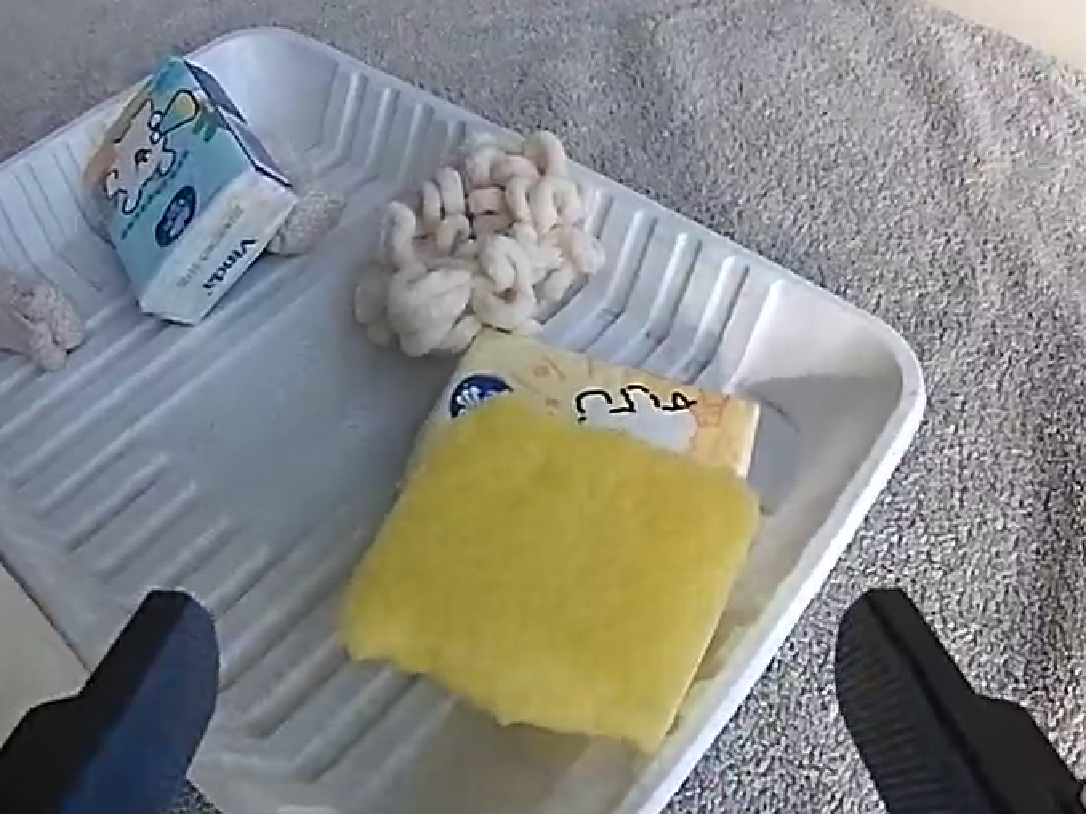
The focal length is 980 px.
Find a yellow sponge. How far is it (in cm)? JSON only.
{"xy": [553, 580], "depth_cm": 17.5}
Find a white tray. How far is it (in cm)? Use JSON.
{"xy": [201, 452], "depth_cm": 25.2}
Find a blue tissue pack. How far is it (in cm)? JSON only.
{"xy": [188, 212], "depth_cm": 26.4}
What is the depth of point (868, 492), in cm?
21.3
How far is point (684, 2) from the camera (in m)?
0.431
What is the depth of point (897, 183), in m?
0.342
